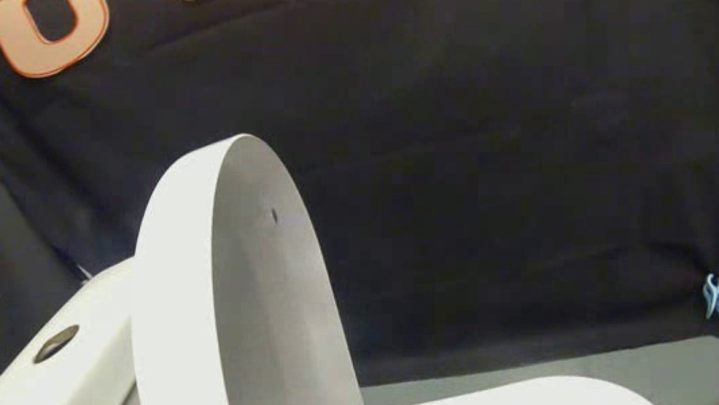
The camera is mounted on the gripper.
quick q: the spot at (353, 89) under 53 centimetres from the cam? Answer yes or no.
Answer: no
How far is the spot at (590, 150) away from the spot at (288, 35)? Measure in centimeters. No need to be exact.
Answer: about 71 centimetres
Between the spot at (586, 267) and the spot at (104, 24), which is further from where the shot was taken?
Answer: the spot at (586, 267)
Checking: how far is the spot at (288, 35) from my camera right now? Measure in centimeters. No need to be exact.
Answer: about 87 centimetres
